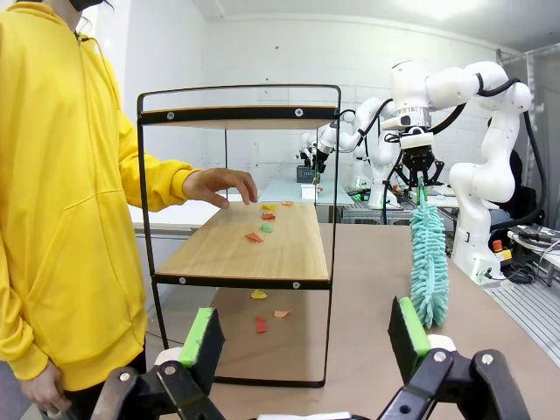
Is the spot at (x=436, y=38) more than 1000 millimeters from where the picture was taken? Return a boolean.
true
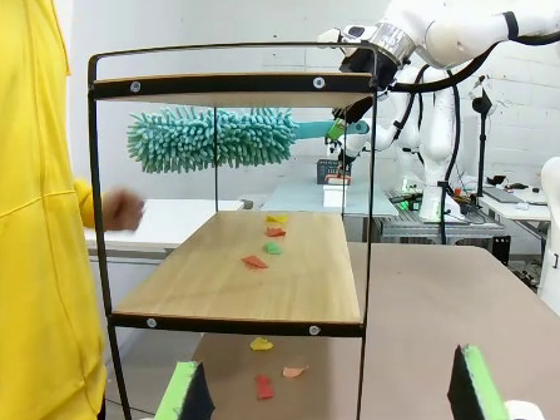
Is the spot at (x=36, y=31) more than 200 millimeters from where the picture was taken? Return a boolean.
true
